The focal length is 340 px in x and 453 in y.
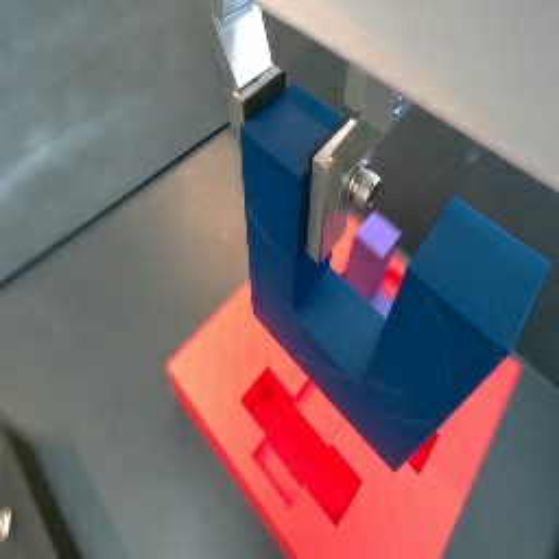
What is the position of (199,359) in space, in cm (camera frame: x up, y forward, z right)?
(-5.3, 30.2, -6.5)

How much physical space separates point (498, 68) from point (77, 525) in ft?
1.174

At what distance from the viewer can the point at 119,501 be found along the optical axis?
296 millimetres

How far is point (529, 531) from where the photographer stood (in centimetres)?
30.2

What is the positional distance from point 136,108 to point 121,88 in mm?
25

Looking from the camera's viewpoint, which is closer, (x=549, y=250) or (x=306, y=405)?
(x=306, y=405)

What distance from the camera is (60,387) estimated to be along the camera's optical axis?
33.8cm

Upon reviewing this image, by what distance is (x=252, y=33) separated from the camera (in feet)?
0.411

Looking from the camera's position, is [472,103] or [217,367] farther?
[217,367]

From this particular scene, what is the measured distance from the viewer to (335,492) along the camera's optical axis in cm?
29.6

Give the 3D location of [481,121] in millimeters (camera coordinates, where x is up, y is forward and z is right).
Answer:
(23, 65, 40)

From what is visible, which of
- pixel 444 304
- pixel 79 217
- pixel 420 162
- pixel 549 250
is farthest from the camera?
pixel 79 217

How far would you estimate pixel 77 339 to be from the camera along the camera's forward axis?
0.362m

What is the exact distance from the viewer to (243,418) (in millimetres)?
281

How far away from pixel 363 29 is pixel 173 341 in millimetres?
333

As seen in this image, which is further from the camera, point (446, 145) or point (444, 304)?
point (446, 145)

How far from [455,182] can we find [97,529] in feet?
1.427

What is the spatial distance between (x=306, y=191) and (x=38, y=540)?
26.8 centimetres

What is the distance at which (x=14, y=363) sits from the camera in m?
0.347

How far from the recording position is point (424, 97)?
71 mm

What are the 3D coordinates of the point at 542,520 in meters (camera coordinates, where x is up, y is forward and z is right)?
(-0.164, 0.307, 0.244)

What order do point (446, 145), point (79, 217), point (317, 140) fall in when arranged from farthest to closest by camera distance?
point (79, 217)
point (446, 145)
point (317, 140)

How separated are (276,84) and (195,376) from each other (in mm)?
214
